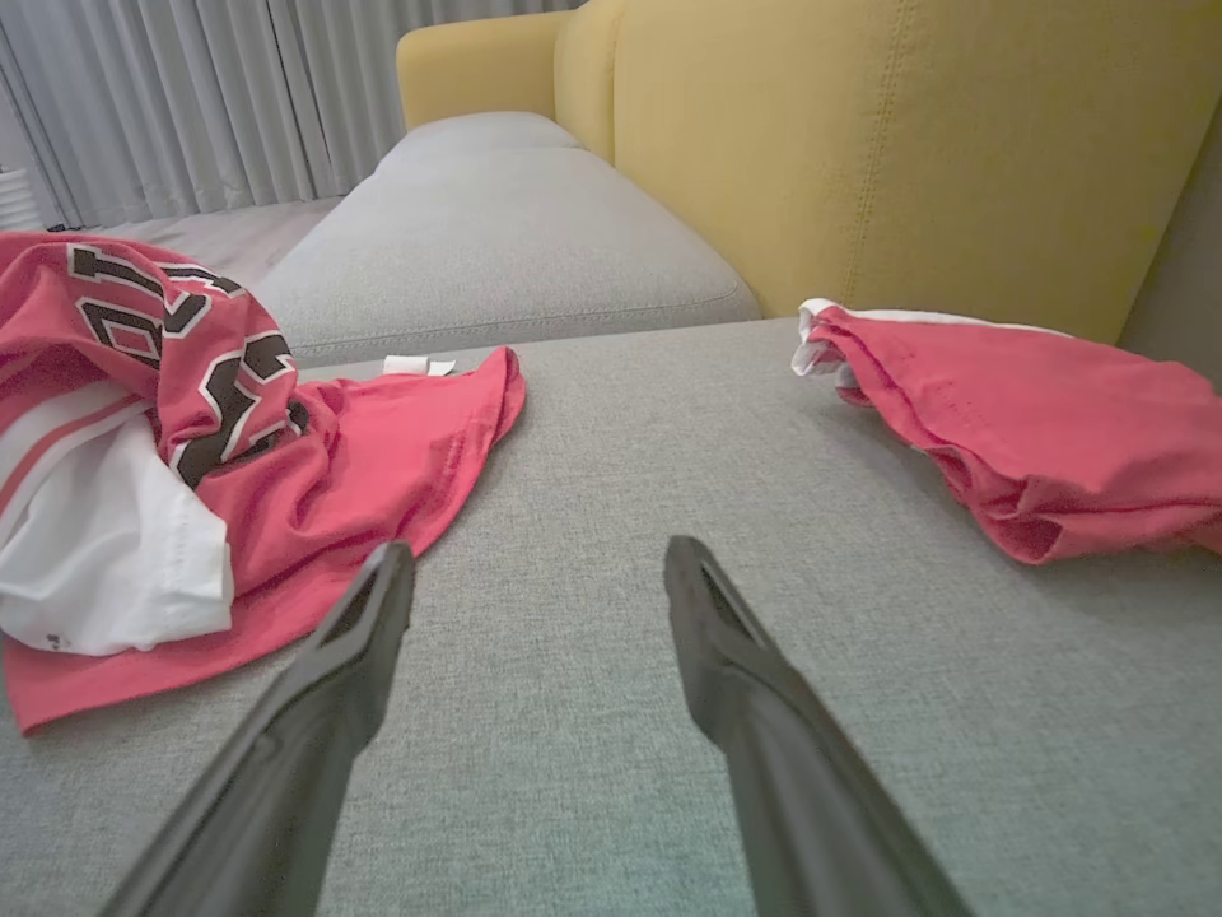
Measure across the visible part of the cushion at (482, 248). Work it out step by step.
True size ≈ 49.1 cm
Opposite edges: (273, 271), (687, 226)
Size in pixels = √((687 − 273)² + (271 − 226)²) = 416 px
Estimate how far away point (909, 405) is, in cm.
23.7
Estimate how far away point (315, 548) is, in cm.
21.2
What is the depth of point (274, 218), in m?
2.974
